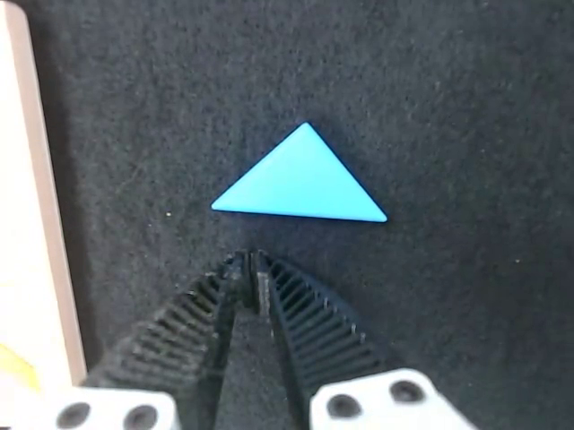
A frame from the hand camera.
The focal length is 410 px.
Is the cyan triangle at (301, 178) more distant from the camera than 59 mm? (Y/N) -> Y
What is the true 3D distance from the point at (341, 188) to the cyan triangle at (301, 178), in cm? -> 1.1 cm
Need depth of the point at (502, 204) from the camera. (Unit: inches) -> 4.6 in
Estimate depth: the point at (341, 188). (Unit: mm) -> 108 mm
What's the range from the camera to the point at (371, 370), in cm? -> 8.2 cm
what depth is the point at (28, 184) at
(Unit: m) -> 0.113 m
